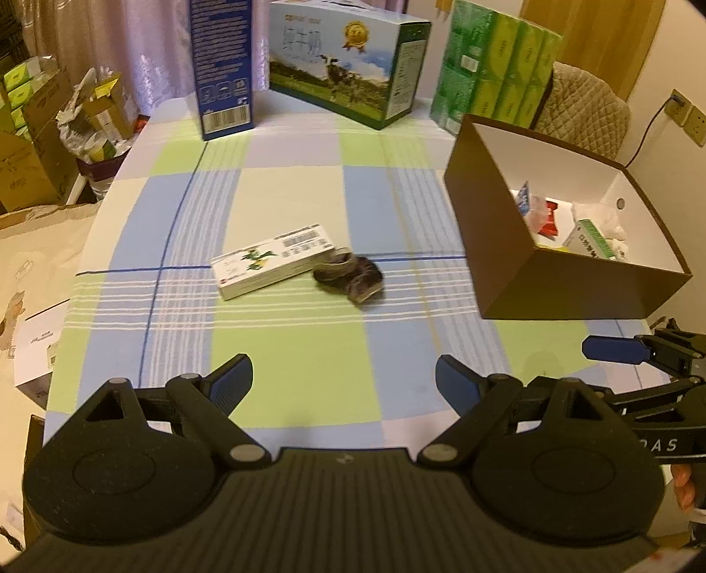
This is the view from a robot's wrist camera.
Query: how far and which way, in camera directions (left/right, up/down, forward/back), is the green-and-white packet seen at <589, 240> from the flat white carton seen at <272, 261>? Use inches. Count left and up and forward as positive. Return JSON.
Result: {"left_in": -16.5, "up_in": 1.5, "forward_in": 1.9}
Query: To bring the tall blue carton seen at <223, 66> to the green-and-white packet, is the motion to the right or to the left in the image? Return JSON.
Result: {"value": "right"}
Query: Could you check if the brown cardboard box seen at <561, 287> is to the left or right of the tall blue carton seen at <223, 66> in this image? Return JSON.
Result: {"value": "right"}
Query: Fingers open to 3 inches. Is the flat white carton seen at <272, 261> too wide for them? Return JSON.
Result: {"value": false}
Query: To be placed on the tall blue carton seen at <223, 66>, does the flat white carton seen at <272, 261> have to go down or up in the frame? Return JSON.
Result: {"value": "up"}
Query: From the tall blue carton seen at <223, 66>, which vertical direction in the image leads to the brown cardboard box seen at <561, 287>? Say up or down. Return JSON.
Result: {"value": "down"}
